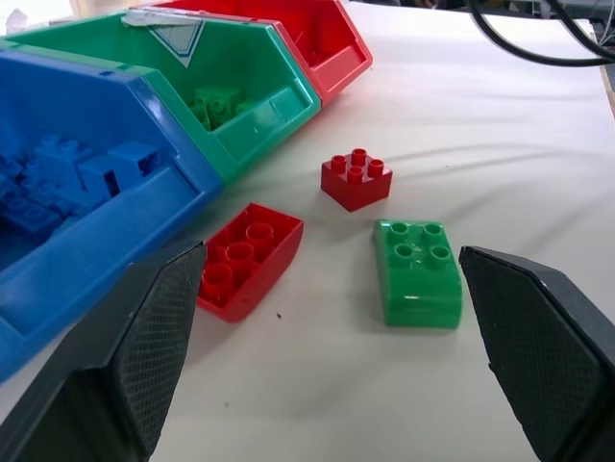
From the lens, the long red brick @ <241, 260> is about 0.17 metres away.
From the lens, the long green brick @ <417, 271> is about 0.16 metres away.
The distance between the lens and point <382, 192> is 0.23 metres.
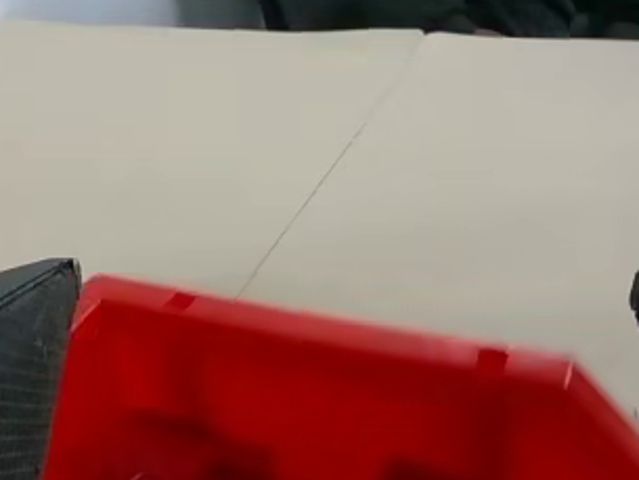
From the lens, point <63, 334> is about 0.10 metres away.
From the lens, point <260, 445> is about 0.25 metres away.
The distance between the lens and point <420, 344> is 0.23 metres.
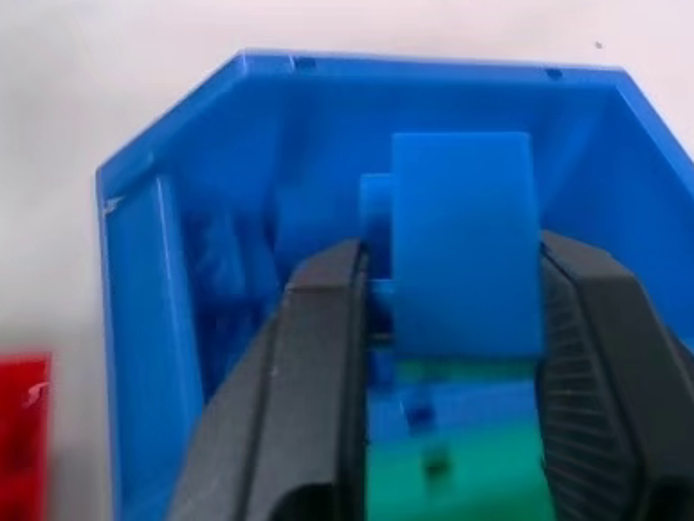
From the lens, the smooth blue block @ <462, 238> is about 0.09 metres away.
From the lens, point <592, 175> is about 0.24 metres away.
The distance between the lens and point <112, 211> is 0.21 metres.
